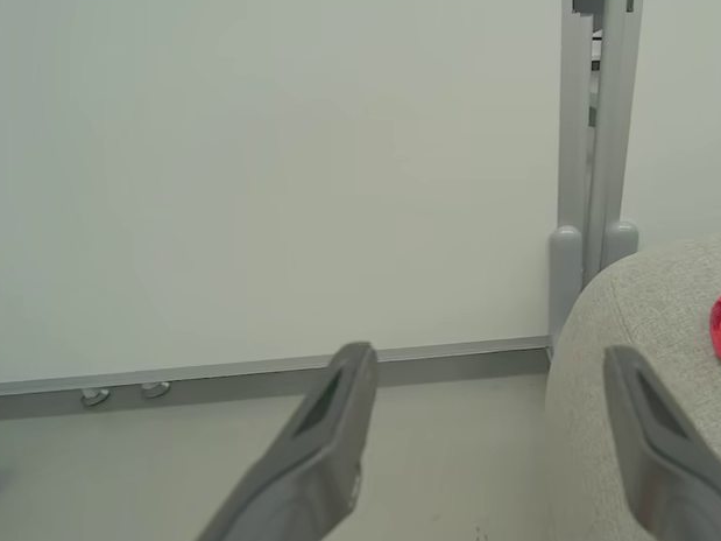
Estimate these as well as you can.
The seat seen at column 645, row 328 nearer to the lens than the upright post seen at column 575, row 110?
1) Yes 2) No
1)

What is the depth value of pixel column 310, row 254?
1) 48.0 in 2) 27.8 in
2)

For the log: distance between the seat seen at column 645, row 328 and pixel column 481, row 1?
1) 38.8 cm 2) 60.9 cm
1)

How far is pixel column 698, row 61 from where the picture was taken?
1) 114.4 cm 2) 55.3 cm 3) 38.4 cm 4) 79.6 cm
2)

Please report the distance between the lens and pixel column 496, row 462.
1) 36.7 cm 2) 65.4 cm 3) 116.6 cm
2)

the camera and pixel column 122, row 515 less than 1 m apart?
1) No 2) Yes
2)

